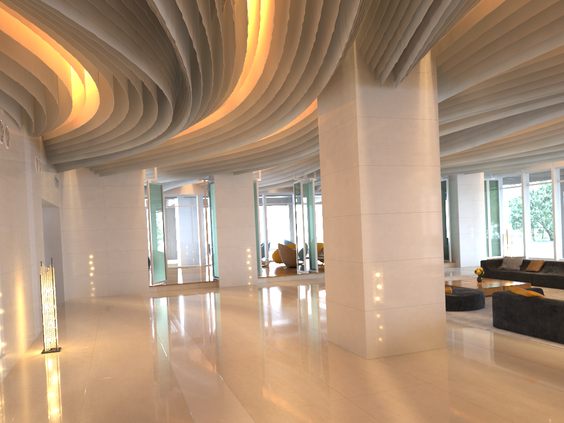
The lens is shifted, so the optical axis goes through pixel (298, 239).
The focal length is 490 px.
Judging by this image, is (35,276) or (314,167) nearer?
(35,276)

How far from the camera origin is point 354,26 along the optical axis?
4766mm

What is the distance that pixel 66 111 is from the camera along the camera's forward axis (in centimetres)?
896

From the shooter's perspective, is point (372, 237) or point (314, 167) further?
point (314, 167)

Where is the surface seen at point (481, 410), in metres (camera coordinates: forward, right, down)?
(4.44, 1.66, 1.56)

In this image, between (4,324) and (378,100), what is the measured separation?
18.6ft

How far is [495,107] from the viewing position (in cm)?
784

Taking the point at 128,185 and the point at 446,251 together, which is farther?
the point at 446,251

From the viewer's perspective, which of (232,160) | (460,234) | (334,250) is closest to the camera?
(334,250)

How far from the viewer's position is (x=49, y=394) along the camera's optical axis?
18.0ft

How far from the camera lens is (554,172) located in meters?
17.3

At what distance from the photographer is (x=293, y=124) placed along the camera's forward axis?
10294 millimetres

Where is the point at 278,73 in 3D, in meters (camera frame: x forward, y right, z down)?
(7.04, -0.29, -2.39)

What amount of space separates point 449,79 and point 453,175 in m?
12.5

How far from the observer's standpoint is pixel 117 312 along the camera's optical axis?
11.2 metres

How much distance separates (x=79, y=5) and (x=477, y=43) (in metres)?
4.33

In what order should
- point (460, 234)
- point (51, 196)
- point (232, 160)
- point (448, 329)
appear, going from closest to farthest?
point (448, 329) → point (51, 196) → point (232, 160) → point (460, 234)

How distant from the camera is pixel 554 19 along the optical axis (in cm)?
480

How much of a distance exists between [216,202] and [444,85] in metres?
9.56

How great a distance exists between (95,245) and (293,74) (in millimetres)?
9888

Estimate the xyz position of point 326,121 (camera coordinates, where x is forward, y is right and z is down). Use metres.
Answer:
(7.12, 0.40, -1.72)

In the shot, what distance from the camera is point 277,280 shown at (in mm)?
16273

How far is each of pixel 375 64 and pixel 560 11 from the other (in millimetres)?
2025
